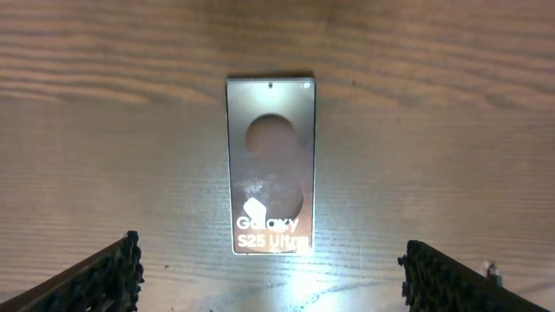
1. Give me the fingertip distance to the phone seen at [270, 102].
6.4 in in a straight line.
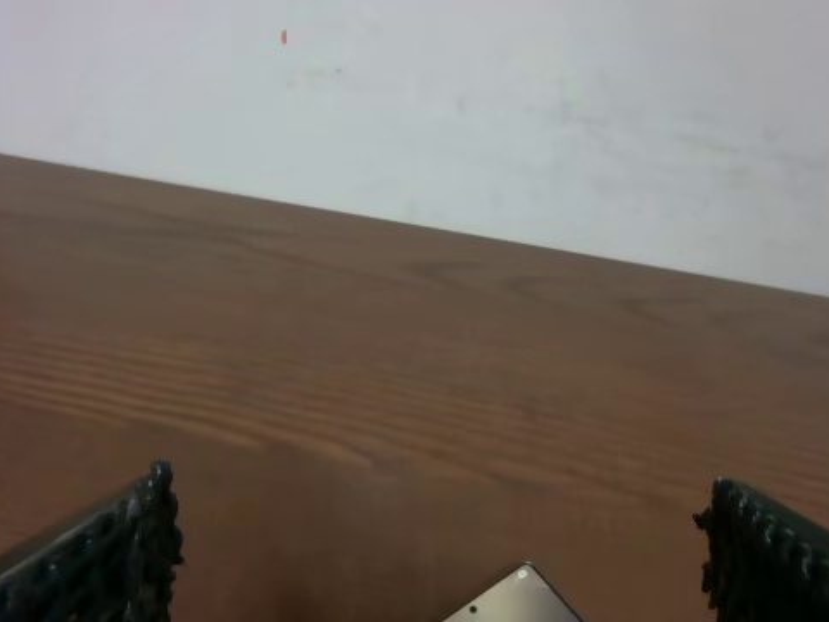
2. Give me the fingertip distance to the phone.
7.4 in in a straight line.
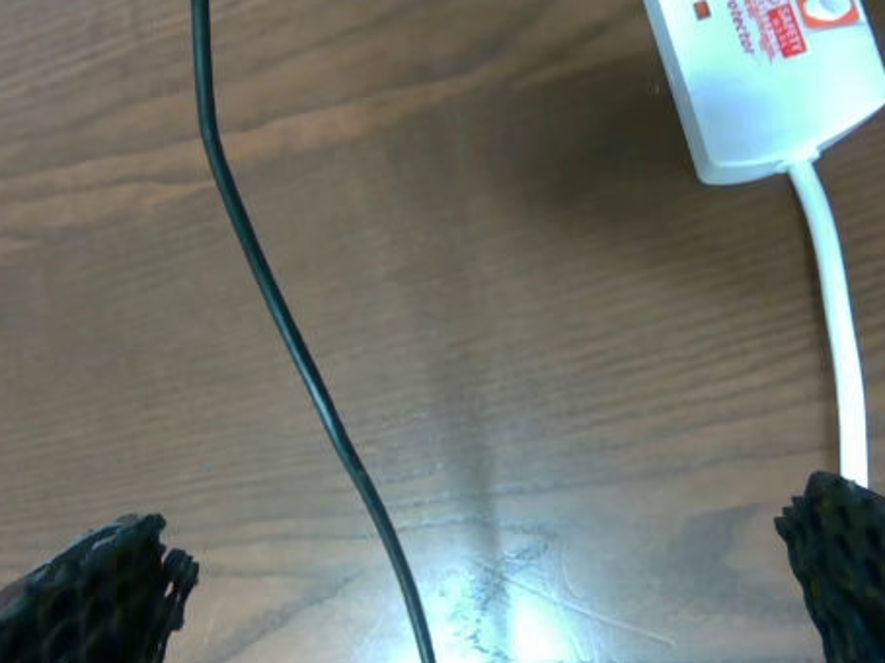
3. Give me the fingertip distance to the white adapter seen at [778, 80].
7.9 in in a straight line.
